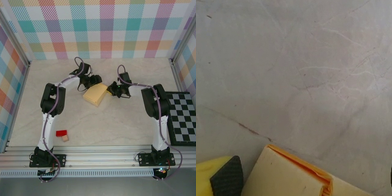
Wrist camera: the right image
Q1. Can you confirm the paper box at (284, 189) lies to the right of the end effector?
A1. No.

